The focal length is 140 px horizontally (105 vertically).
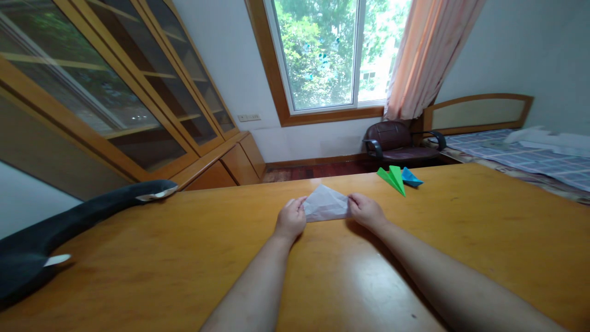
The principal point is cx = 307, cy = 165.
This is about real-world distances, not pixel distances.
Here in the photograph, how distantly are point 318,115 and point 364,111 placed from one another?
1.658 feet

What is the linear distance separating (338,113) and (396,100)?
597 millimetres

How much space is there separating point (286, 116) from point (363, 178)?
1.36 m

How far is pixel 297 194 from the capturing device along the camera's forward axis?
1.775 feet

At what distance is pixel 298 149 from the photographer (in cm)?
190.4

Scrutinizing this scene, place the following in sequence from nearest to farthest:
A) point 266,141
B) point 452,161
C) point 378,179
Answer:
point 378,179, point 452,161, point 266,141

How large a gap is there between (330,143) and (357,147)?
1.171 ft

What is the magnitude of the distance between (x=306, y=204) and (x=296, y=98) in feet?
18.01

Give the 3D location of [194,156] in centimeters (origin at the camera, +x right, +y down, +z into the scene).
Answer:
(-76.1, -8.3, 97.4)

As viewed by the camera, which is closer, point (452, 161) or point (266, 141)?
point (452, 161)

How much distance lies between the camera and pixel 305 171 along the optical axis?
1915 millimetres

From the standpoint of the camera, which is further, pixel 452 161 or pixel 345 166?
pixel 345 166

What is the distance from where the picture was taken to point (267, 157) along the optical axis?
197.2cm

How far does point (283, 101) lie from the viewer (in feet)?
4.86

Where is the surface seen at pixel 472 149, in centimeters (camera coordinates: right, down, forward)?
(143.2, -18.4, 123.9)

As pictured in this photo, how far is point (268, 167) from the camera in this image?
2045 millimetres

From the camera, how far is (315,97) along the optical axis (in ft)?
15.75

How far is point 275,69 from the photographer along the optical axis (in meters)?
1.29

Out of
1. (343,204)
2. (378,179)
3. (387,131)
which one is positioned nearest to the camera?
(343,204)

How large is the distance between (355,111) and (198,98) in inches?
56.59

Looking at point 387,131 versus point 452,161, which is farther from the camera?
point 387,131

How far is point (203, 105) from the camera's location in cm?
109.7

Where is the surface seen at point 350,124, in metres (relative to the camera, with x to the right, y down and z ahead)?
(0.520, -0.658, 1.714)
